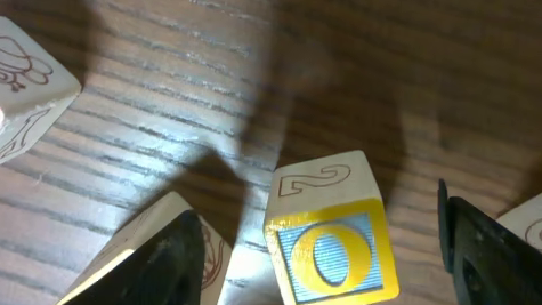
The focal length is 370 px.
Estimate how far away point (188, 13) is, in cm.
10.6
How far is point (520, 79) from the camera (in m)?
0.113
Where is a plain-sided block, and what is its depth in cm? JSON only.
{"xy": [155, 217], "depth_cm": 10.8}
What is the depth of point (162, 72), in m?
0.111
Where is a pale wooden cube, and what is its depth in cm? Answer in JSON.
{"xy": [325, 226], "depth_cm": 8.9}
